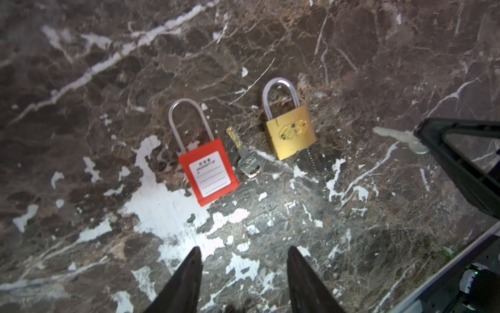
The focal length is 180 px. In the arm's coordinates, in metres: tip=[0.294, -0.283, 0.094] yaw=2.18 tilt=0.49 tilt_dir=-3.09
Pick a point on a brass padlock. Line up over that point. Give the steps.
Brass padlock: pixel (291, 132)
Spot straight below the gripper: (218, 206)
Offset right in the image ≈ 0.070 m
Offset up in the image ≈ 0.068 m
Image right, in the arm's axes = (cos(yaw), sin(yaw)) = (cos(2.18), sin(2.18)) = (-0.572, 0.820)
Image up, in the arm's axes = (-sin(yaw), cos(yaw)) = (-0.820, -0.572)
Move = offset right × image right + offset up × image up = 0.070 × (-0.572, 0.820) + 0.068 × (-0.820, -0.572) = (-0.096, 0.019) m
Goal = tip + move = (0.294, -0.283) + (-0.096, 0.019) = (0.198, -0.264) m
Distance to move = √((-0.096)² + 0.019²) = 0.098 m
Lined up before moving (within 0.02 m)? 0.098 ≥ 0.02, so no
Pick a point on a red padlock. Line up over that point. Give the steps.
Red padlock: pixel (208, 174)
Spot straight below the gripper: (218, 206)
Offset right in the image ≈ -0.010 m
Offset up in the image ≈ 0.034 m
Image right, in the arm's axes = (cos(yaw), sin(yaw)) = (cos(2.18), sin(2.18)) = (-0.572, 0.820)
Image up, in the arm's axes = (-sin(yaw), cos(yaw)) = (-0.820, -0.572)
Move = offset right × image right + offset up × image up = -0.010 × (-0.572, 0.820) + 0.034 × (-0.820, -0.572) = (-0.022, -0.028) m
Goal = tip + move = (0.294, -0.283) + (-0.022, -0.028) = (0.272, -0.311) m
Distance to move = √((-0.022)² + (-0.028)²) = 0.036 m
Lined up before moving (within 0.02 m)? 0.036 ≥ 0.02, so no
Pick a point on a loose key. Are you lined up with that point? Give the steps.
Loose key: pixel (244, 154)
Spot straight below the gripper: (218, 206)
Offset right in the image ≈ 0.027 m
Offset up in the image ≈ 0.049 m
Image right, in the arm's axes = (cos(yaw), sin(yaw)) = (cos(2.18), sin(2.18)) = (-0.572, 0.820)
Image up, in the arm's axes = (-sin(yaw), cos(yaw)) = (-0.820, -0.572)
Move = offset right × image right + offset up × image up = 0.027 × (-0.572, 0.820) + 0.049 × (-0.820, -0.572) = (-0.056, -0.006) m
Goal = tip + move = (0.294, -0.283) + (-0.056, -0.006) = (0.238, -0.289) m
Distance to move = √((-0.056)² + (-0.006)²) = 0.056 m
Lined up (within 0.02 m)? 0.056 ≥ 0.02, so no
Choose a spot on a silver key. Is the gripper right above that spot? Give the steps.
Silver key: pixel (395, 137)
Spot straight below the gripper: (218, 206)
Offset right in the image ≈ 0.237 m
Offset up in the image ≈ 0.067 m
Image right, in the arm's axes = (cos(yaw), sin(yaw)) = (cos(2.18), sin(2.18)) = (-0.572, 0.820)
Image up, in the arm's axes = (-sin(yaw), cos(yaw)) = (-0.820, -0.572)
Move = offset right × image right + offset up × image up = 0.237 × (-0.572, 0.820) + 0.067 × (-0.820, -0.572) = (-0.191, 0.156) m
Goal = tip + move = (0.294, -0.283) + (-0.191, 0.156) = (0.103, -0.127) m
Distance to move = √((-0.191)² + 0.156²) = 0.247 m
Lined up (within 0.02 m)? 0.247 ≥ 0.02, so no
